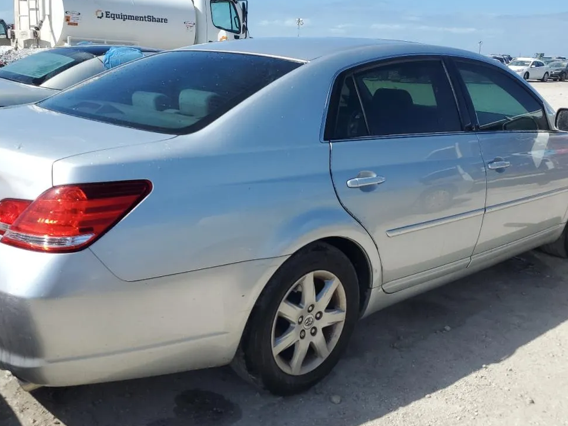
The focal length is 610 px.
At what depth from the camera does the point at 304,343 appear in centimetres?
279

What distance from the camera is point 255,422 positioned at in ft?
8.66

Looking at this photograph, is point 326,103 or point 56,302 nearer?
point 56,302

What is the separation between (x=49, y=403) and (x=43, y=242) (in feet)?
3.29

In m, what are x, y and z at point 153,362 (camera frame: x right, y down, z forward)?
(-0.50, 0.57, 2.30)

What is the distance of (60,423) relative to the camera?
2.53m

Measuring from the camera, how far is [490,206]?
355cm

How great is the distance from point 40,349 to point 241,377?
1018mm

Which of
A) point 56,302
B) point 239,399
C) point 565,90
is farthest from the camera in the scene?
point 565,90

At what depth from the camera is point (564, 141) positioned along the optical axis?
4.23 metres

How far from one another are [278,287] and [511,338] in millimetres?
1728

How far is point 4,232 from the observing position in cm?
210

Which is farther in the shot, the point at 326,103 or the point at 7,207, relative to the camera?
the point at 326,103

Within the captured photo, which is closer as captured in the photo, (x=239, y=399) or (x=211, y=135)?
(x=211, y=135)

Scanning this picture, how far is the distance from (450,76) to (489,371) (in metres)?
1.64

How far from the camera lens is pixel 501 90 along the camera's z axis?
4.02 meters

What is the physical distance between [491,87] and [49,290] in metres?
3.05

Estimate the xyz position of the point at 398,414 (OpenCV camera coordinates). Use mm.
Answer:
(515, 905, 2772)

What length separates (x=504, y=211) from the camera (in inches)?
145

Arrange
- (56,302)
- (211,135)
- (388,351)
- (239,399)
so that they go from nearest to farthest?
(56,302), (211,135), (239,399), (388,351)

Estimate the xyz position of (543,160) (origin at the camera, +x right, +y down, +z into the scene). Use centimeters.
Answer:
(167, -34, 398)

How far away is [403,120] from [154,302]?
5.49 feet

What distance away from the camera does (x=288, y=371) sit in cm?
277
